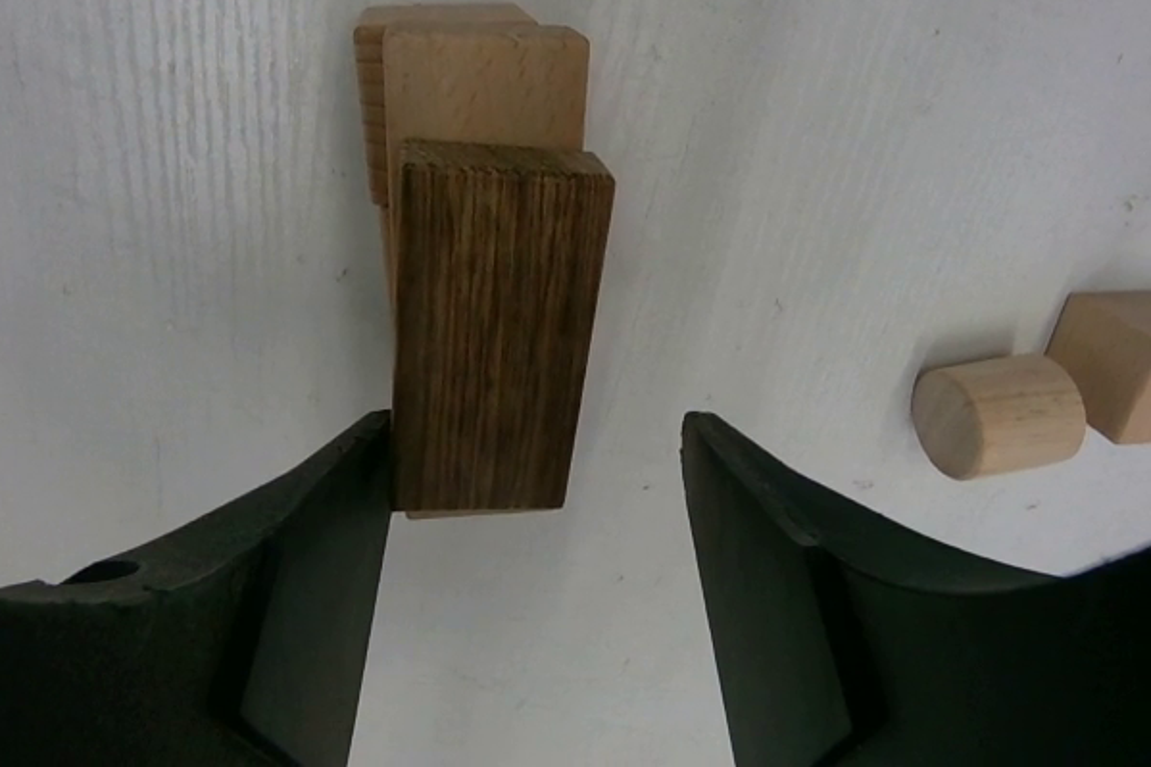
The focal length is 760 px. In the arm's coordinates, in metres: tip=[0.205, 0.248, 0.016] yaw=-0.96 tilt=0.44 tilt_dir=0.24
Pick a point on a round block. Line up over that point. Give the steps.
Round block: at (1000, 416)
Going straight down, the gripper lands at: (544, 408)
Offset right in the picture ≈ 0.114 m
Offset up in the picture ≈ -0.021 m
Picture right, in the arm's axes = (cos(yaw), sin(yaw)) = (cos(-0.96), sin(-0.96)) = (0.574, -0.819)
Picture up, in the arm's axes = (-sin(yaw), cos(yaw)) = (0.819, 0.574)
Move = offset right × picture right + offset up × picture up = 0.114 × (0.574, -0.819) + (-0.021) × (0.819, 0.574) = (0.048, -0.105) m
Target = tip + move = (0.205, 0.248) + (0.048, -0.105) = (0.253, 0.143) m
Length of the move = √(0.048² + (-0.105)²) = 0.115 m
Lined up to begin with (within 0.02 m)? 0.115 ≥ 0.02, so no
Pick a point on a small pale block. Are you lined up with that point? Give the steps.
Small pale block: at (1102, 339)
Going straight down, the gripper lands at: (544, 408)
Offset right in the picture ≈ 0.150 m
Offset up in the picture ≈ -0.010 m (measured in the arm's xy plane; from this camera angle, the point appears above the landing spot)
Picture right, in the arm's axes = (cos(yaw), sin(yaw)) = (cos(-0.96), sin(-0.96)) = (0.574, -0.819)
Picture up, in the arm's axes = (-sin(yaw), cos(yaw)) = (0.819, 0.574)
Move = offset right × picture right + offset up × picture up = 0.150 × (0.574, -0.819) + (-0.010) × (0.819, 0.574) = (0.078, -0.129) m
Target = tip + move = (0.205, 0.248) + (0.078, -0.129) = (0.283, 0.119) m
Length of the move = √(0.078² + (-0.129)²) = 0.151 m
Lined up (within 0.02 m)? 0.151 ≥ 0.02, so no
